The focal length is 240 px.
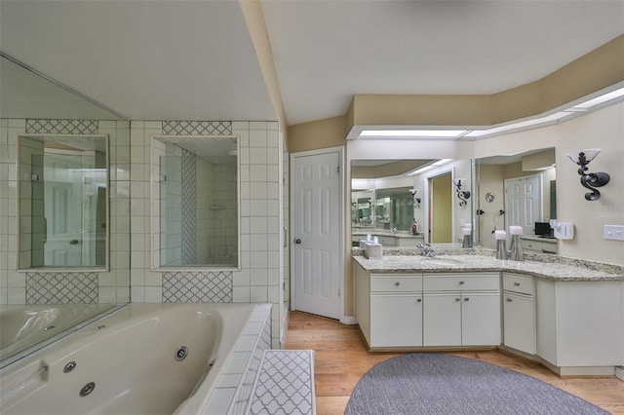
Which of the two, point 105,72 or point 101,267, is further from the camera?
point 101,267

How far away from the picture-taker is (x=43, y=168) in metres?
1.56

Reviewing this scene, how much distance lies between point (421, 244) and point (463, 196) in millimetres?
713

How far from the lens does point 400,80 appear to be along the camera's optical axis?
2023mm

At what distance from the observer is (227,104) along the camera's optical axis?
1691 mm

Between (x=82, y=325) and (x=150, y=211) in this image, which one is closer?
(x=82, y=325)

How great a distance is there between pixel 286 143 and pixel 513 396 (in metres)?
2.93

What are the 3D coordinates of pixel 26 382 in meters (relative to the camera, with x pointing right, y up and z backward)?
(-1.37, -0.84, -1.18)

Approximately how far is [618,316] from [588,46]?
1.99 meters

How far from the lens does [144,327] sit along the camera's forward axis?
1.66 metres

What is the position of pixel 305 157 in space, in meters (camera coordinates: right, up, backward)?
(-0.08, 0.62, -3.03)

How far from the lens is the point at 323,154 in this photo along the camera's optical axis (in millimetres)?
2916

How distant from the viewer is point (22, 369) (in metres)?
1.18

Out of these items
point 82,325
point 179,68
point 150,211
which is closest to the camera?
point 179,68

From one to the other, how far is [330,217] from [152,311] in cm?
186

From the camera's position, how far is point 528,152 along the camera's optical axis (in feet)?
8.13

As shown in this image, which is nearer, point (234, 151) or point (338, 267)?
point (234, 151)

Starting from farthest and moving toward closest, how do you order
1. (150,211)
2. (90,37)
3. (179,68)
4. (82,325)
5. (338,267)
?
(338,267) > (150,211) > (82,325) > (179,68) > (90,37)

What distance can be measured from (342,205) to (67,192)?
2.31 meters

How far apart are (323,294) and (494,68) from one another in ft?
8.73

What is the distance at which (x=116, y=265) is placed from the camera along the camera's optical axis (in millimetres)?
1896

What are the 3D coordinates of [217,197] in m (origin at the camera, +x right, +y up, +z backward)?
(-0.82, 0.09, -2.14)

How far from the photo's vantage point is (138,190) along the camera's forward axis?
196 centimetres
